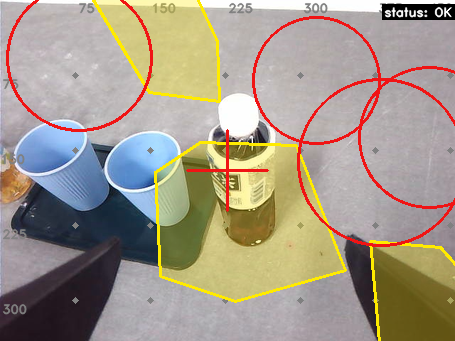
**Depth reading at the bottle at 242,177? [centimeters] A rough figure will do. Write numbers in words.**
Twenty-seven centimetres.

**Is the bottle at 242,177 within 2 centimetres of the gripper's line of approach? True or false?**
False.

